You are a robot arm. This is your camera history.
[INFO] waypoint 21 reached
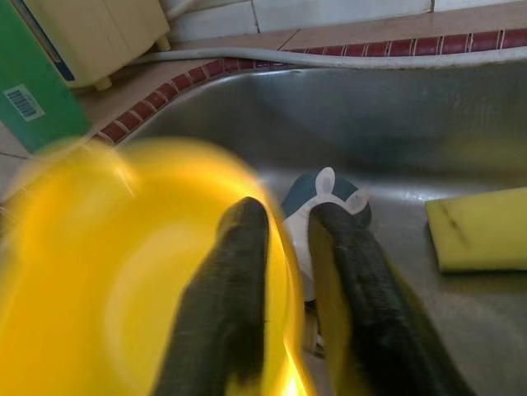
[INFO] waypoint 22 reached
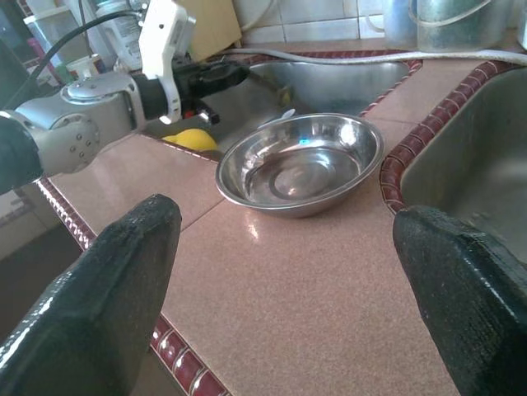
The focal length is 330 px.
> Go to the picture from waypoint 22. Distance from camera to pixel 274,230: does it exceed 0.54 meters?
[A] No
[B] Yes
A
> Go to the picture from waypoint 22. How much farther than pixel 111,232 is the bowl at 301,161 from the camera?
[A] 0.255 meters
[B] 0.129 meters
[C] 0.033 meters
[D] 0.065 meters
A
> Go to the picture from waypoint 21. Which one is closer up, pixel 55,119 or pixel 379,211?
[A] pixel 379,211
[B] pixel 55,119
B
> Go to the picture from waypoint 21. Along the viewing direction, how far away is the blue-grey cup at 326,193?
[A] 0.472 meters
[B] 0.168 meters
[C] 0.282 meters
C
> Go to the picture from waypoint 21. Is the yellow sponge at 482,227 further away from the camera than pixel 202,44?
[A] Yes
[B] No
B
